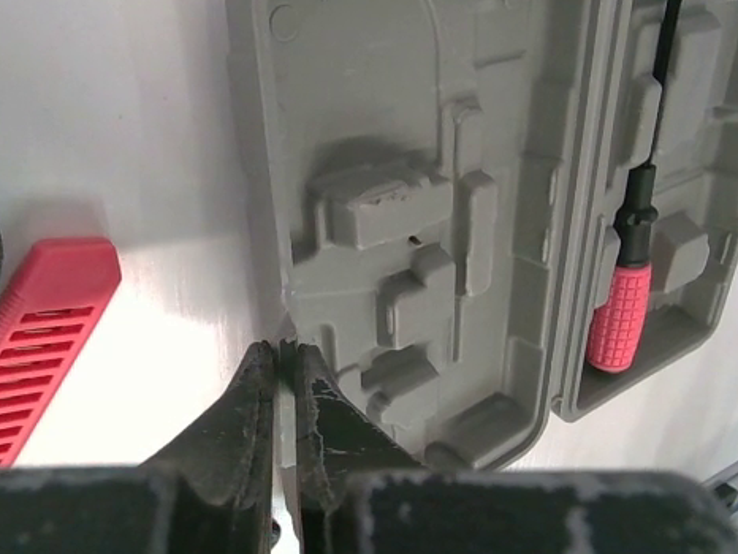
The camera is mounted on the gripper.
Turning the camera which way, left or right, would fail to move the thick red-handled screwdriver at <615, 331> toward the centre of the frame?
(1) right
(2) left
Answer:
(2)
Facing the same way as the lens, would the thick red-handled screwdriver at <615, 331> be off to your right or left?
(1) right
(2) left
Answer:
(1)
